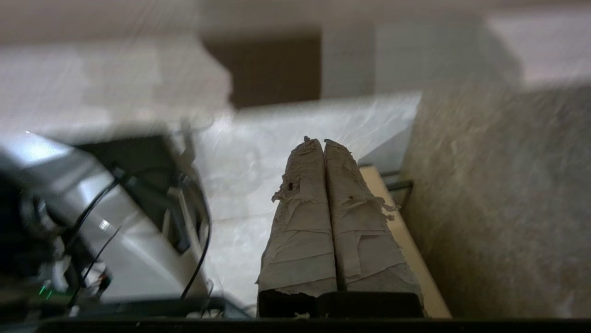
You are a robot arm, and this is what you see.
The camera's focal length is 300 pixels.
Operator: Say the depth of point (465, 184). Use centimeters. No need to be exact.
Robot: Maybe 53 cm.
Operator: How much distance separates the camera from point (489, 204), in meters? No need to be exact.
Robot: About 0.48 m.
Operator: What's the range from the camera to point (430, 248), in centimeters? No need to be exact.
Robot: 70 cm.
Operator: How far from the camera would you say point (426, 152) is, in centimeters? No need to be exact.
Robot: The depth is 65 cm.
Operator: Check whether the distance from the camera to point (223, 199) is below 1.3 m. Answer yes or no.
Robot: yes
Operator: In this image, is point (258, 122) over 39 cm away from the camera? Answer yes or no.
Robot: yes
